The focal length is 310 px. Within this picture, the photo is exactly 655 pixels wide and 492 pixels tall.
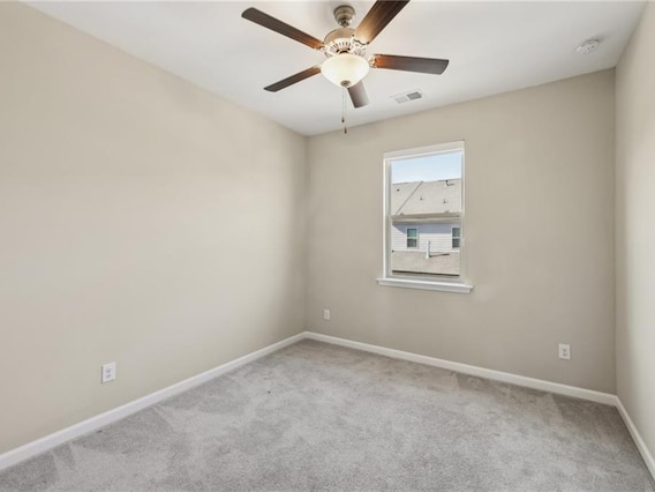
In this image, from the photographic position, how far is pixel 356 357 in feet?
11.5

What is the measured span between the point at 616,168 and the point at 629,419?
1.84 metres

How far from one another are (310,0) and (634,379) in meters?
3.13

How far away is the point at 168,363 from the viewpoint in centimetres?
271

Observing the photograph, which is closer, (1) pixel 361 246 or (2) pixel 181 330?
(2) pixel 181 330

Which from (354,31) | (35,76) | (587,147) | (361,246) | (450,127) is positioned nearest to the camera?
(354,31)

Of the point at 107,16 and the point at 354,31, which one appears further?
the point at 107,16

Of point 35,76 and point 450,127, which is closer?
point 35,76

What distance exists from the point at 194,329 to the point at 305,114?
2.48 meters

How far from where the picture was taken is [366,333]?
12.3ft

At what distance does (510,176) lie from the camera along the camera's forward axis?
2.84m

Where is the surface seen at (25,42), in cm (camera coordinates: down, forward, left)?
(-121, 194, 179)

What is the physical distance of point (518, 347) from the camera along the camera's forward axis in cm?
280

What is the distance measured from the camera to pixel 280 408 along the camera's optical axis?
97.3 inches

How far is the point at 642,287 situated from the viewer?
1.84 m

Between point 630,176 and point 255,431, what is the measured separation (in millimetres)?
3107

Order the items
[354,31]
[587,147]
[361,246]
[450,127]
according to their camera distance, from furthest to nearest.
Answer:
[361,246], [450,127], [587,147], [354,31]

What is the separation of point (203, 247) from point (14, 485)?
1.84 meters

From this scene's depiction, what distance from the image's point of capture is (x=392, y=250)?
12.1 feet

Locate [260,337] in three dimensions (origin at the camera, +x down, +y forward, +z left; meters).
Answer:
(1.03, 3.58, 0.75)

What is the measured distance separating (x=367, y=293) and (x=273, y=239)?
1.29 meters

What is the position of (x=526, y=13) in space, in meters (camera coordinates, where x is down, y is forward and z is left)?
(-1.41, 1.86, -1.21)

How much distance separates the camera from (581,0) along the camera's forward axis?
174 centimetres
